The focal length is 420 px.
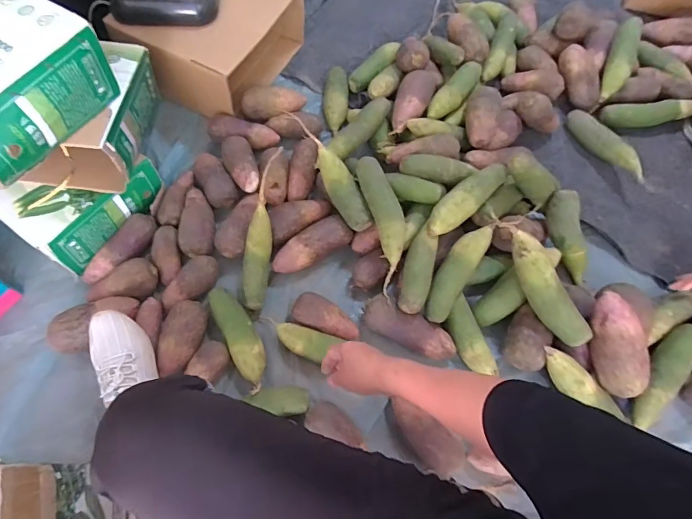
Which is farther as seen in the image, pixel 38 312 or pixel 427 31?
pixel 427 31

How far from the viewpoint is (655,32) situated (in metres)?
1.306

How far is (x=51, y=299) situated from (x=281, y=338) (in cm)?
49.7

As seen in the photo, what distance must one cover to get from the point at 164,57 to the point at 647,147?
1193 mm

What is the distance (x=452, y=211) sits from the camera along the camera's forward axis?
2.690 feet

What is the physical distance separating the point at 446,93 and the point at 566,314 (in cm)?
55.3

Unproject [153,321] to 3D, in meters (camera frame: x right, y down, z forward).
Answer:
(-0.367, 0.118, 0.758)

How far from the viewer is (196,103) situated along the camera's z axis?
982mm

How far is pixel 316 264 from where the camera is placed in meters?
0.889

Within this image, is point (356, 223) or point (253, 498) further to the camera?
point (356, 223)

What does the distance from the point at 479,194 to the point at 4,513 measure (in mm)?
833

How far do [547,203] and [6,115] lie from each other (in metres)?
0.964

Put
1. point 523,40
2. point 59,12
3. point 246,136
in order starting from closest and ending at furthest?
point 59,12
point 246,136
point 523,40

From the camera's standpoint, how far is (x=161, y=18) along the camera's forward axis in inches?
35.81

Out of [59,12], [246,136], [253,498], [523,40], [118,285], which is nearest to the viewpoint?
[253,498]

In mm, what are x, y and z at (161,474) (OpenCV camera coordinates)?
(-165, 191, 360)

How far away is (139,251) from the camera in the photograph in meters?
0.838

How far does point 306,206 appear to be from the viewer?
89.1cm

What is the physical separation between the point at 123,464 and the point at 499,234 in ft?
2.415

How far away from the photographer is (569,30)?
3.726ft

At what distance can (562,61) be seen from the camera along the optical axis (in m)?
1.139

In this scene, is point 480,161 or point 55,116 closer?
point 55,116

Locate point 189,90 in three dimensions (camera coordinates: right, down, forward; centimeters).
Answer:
(-37.8, -40.7, 95.3)
